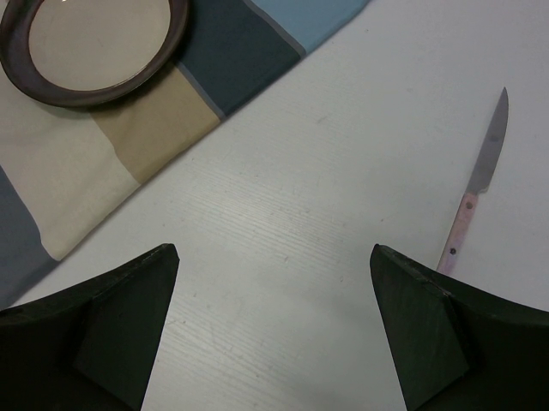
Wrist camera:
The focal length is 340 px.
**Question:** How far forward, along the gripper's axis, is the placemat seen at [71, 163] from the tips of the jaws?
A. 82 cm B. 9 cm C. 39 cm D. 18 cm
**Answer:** D

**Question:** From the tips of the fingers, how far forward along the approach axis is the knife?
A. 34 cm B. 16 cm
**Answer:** B

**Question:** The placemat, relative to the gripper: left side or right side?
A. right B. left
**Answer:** B

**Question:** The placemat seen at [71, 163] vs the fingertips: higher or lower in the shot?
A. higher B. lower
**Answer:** A

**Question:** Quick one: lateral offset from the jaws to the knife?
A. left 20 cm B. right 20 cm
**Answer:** B

